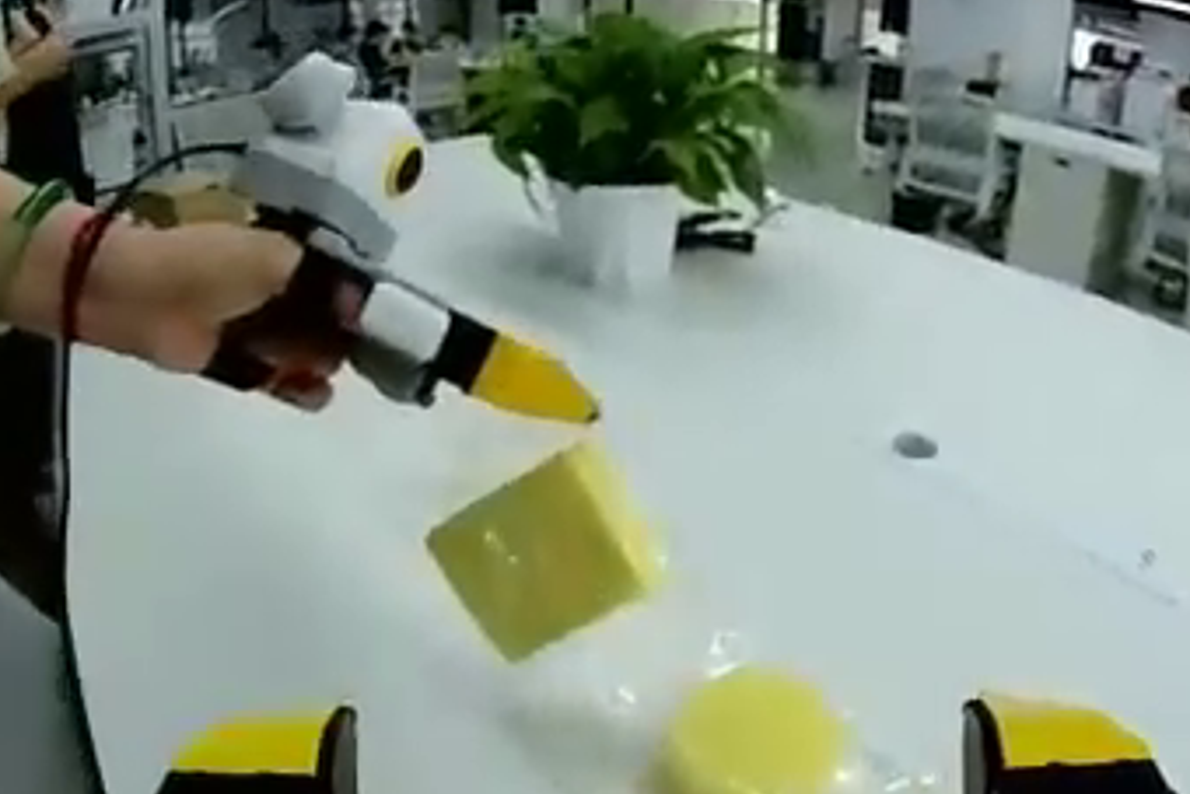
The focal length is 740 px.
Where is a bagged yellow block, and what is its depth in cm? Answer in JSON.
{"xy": [558, 550], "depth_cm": 28.8}
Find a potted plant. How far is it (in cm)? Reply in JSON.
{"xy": [635, 113], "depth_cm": 75.7}
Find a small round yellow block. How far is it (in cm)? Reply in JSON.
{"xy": [761, 743], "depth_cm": 29.2}
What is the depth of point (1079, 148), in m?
2.622
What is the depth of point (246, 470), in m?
0.522
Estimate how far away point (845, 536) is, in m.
0.479
